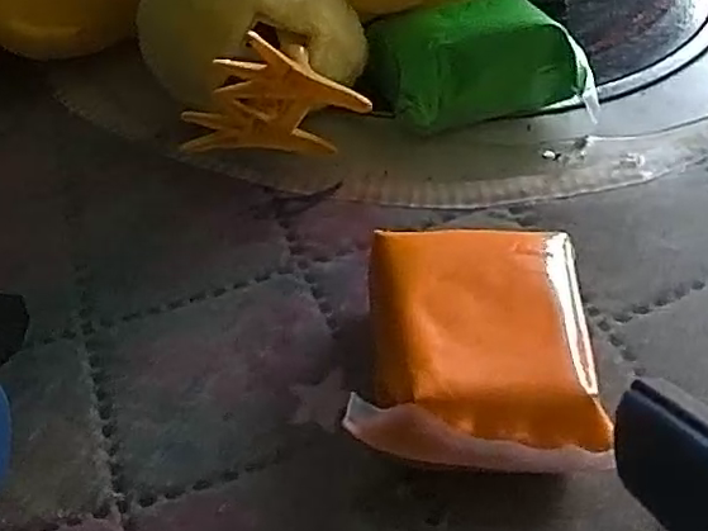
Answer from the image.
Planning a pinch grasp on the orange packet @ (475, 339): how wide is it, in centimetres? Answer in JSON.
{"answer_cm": 4.5}
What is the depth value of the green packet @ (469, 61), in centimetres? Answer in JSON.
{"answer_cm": 26.6}
